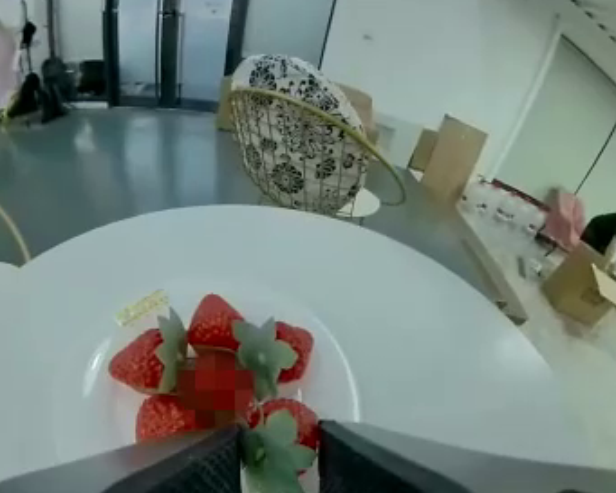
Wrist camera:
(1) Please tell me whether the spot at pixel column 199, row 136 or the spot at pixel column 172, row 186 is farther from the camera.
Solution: The spot at pixel column 199, row 136
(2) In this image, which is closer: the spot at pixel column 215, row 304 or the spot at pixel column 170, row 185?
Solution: The spot at pixel column 215, row 304
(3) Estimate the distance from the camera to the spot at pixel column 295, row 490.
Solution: 0.08 meters
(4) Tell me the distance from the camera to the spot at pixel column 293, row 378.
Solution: 0.13 meters
